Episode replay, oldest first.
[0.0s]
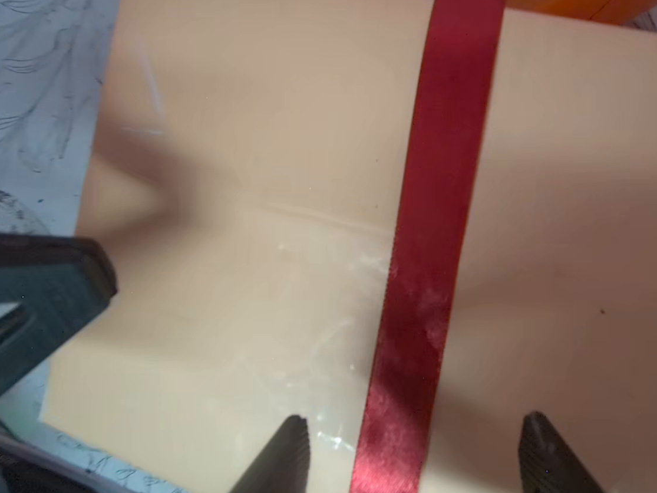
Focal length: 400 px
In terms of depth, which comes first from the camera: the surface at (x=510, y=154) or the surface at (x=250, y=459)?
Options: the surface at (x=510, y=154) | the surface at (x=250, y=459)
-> the surface at (x=510, y=154)
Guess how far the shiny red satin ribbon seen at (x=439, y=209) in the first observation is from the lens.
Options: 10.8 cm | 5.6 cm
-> 10.8 cm
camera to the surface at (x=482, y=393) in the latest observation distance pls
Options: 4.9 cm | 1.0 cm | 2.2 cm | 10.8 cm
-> 10.8 cm
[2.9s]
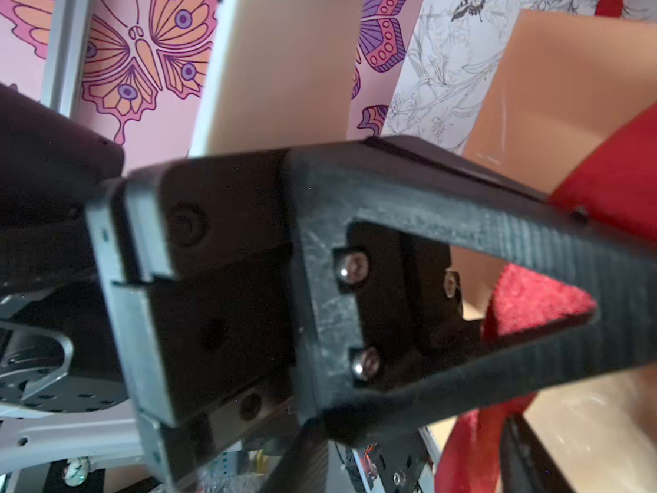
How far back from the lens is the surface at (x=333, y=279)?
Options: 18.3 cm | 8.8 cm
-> 8.8 cm
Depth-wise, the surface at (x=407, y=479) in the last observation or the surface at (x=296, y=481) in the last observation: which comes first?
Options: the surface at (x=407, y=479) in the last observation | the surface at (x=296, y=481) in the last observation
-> the surface at (x=296, y=481) in the last observation
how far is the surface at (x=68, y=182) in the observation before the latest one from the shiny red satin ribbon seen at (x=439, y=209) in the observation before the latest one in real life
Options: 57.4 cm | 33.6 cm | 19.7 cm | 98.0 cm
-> 33.6 cm
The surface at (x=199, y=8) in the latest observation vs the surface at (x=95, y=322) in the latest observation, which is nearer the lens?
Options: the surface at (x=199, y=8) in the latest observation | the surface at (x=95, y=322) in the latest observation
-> the surface at (x=95, y=322) in the latest observation
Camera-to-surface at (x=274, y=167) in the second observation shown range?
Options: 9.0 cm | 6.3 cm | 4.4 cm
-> 9.0 cm
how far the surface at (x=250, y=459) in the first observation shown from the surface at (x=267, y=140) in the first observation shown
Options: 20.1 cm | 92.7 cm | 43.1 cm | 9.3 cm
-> 9.3 cm
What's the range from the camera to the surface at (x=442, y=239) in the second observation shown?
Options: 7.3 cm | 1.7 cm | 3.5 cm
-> 7.3 cm
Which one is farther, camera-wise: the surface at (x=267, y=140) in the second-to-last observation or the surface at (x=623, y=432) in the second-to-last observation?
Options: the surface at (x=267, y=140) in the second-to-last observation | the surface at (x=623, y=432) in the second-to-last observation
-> the surface at (x=267, y=140) in the second-to-last observation
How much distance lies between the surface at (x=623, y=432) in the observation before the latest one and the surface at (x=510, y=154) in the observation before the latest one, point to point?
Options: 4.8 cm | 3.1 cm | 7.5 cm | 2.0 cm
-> 7.5 cm
